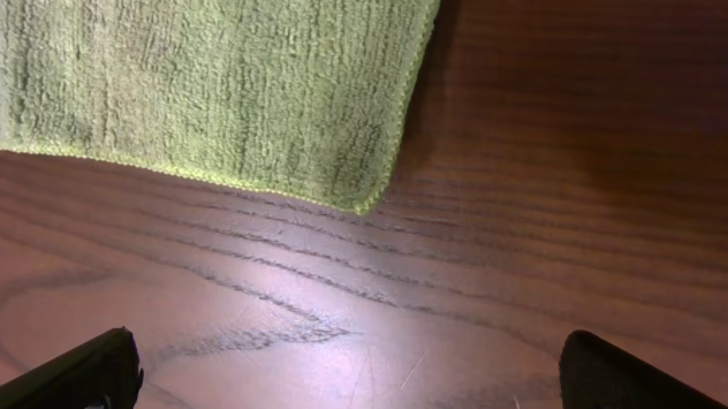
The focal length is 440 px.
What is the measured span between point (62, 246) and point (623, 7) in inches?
9.20

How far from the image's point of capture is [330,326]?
0.17 metres

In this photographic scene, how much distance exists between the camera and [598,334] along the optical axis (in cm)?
14.6

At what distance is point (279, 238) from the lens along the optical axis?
0.544 ft

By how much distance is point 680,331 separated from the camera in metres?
0.14

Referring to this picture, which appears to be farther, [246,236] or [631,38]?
[246,236]

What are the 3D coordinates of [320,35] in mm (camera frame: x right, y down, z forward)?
(-15, -58, 149)

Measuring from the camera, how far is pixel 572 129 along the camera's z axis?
138 mm

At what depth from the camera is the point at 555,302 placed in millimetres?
147

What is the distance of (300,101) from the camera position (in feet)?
0.51

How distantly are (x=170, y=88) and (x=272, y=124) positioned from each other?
43 millimetres

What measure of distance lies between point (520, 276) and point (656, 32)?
8.3 centimetres

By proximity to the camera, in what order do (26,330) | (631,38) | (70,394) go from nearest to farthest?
1. (70,394)
2. (631,38)
3. (26,330)

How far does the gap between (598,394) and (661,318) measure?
0.256 ft

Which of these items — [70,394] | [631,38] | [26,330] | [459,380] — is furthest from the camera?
[26,330]

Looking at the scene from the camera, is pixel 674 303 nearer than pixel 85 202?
Yes

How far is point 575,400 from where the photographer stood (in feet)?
0.29

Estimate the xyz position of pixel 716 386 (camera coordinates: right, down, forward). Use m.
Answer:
(0.110, 0.057, 0.141)

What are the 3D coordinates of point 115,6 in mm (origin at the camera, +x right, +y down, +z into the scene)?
(-98, -78, 165)

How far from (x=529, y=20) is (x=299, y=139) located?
8.4 centimetres

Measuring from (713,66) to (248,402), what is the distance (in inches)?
7.85

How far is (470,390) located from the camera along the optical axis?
159 mm

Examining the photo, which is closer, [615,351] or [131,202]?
[615,351]
